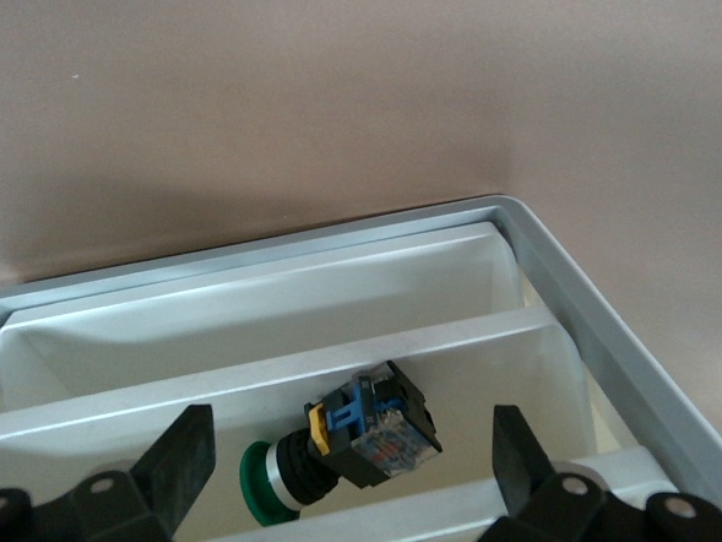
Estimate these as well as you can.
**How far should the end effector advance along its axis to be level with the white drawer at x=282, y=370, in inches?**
1 inch.

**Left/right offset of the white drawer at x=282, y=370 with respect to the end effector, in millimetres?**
Approximately 30 millimetres to the left.

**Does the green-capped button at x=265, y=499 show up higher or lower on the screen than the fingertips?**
The green-capped button at x=265, y=499 is lower in the photo.

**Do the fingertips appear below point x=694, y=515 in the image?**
No.

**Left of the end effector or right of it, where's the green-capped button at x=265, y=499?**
That's left.

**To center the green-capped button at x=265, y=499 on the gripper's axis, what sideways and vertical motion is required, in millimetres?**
The gripper should go 38 millimetres to the left and 40 millimetres down.

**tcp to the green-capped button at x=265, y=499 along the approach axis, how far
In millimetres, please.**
Approximately 24 millimetres.

